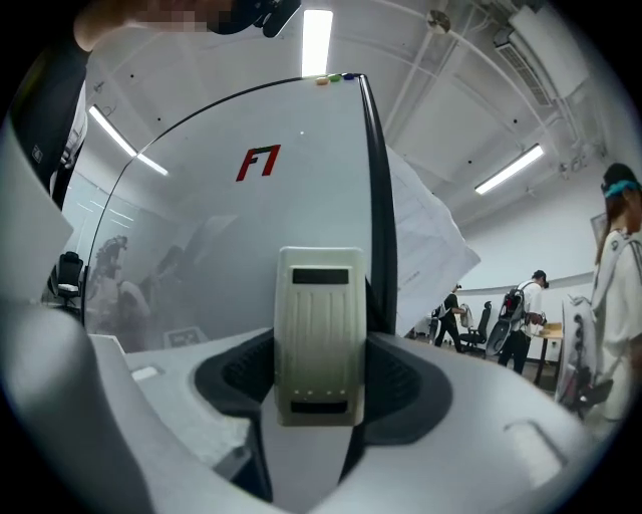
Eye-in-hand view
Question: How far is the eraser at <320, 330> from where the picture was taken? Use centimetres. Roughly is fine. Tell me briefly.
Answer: The eraser at <320, 330> lies at roughly 8 cm from the camera.

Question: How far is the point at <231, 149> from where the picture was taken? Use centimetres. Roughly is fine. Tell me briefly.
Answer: The point at <231, 149> lies at roughly 18 cm from the camera.

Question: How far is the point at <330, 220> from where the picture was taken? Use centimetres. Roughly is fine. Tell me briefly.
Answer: The point at <330, 220> lies at roughly 13 cm from the camera.

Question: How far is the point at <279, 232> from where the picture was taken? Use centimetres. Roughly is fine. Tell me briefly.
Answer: The point at <279, 232> lies at roughly 13 cm from the camera.

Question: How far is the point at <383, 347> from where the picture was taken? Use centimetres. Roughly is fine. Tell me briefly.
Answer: The point at <383, 347> lies at roughly 6 cm from the camera.

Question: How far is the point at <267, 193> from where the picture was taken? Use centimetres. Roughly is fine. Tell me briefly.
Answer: The point at <267, 193> lies at roughly 14 cm from the camera.

